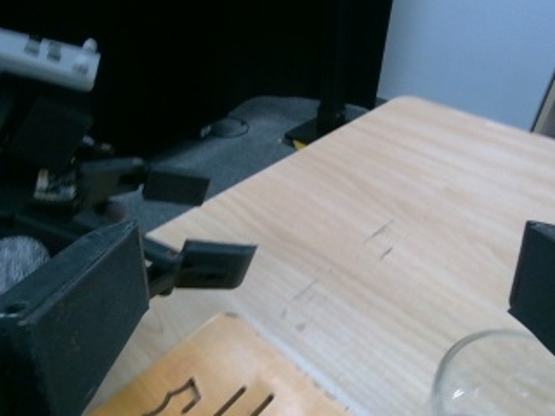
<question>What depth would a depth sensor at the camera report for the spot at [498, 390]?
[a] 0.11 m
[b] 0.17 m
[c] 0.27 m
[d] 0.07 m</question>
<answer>b</answer>
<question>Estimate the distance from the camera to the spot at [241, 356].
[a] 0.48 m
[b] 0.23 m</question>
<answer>b</answer>
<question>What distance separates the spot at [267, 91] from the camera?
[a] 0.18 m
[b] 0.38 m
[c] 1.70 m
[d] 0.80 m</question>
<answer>c</answer>
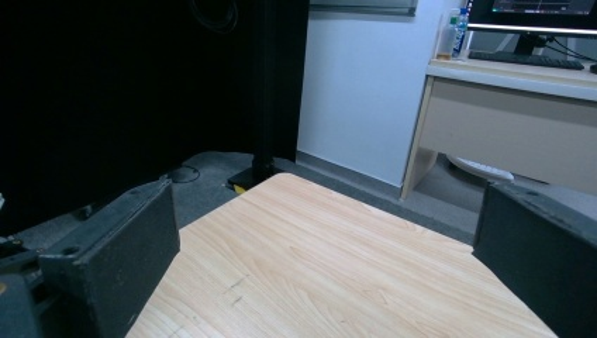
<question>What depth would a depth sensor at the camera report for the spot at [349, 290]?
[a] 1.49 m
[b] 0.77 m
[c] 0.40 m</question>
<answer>c</answer>
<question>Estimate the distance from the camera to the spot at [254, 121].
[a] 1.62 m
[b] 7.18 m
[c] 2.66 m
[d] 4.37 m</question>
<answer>a</answer>
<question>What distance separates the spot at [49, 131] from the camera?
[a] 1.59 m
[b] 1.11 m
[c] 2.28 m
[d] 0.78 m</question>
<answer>b</answer>
